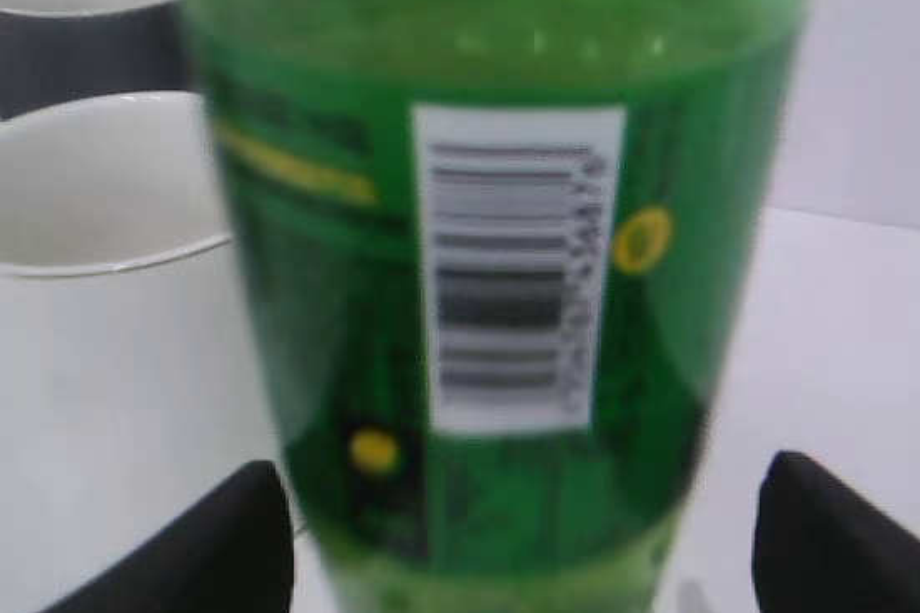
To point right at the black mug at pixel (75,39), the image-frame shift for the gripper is up.
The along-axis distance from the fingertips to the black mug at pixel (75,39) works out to 0.194 meters.
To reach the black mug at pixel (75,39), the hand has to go left.
